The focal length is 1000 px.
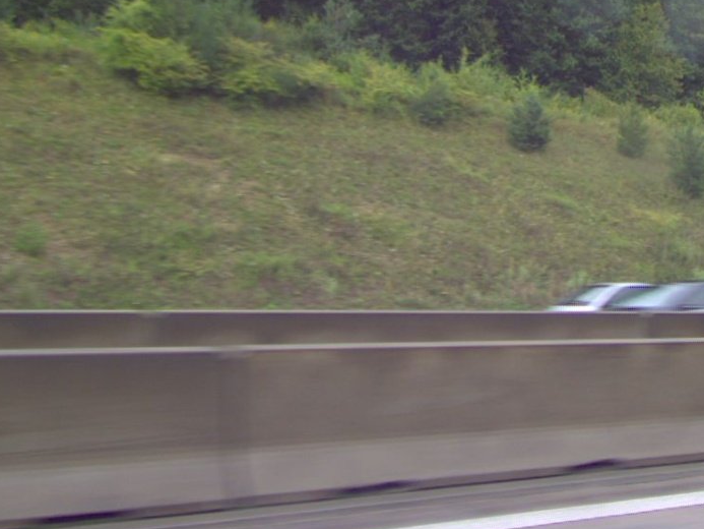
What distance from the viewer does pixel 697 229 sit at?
44.3 metres

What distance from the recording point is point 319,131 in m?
40.9

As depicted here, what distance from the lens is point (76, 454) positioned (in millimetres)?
6419

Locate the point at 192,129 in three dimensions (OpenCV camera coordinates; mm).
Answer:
(-5769, -4740, 37607)

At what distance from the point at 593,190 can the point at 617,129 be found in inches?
280

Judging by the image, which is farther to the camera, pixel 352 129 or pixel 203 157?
pixel 352 129

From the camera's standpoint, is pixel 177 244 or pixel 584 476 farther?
pixel 177 244

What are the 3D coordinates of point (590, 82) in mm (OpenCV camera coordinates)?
(16726, -12143, 68577)

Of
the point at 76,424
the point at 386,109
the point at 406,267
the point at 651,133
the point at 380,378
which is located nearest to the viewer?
the point at 76,424

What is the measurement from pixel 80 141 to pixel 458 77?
792 inches

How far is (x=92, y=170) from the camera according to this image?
33.8 meters

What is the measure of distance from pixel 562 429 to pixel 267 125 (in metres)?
33.0

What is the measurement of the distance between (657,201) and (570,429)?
1540 inches

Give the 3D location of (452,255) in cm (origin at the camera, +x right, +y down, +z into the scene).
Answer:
(367, -29, 3575)

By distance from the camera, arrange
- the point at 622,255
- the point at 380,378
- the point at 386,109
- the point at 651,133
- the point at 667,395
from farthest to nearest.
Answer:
the point at 651,133, the point at 386,109, the point at 622,255, the point at 667,395, the point at 380,378

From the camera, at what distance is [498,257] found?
36.9 meters

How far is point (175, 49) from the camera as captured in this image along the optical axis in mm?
38506

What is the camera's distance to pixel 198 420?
6.75 m

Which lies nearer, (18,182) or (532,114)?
(18,182)

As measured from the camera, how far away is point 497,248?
37.3 metres

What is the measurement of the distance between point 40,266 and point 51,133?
23.4 ft

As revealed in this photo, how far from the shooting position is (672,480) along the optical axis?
7151 millimetres

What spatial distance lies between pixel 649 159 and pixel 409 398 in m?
45.7
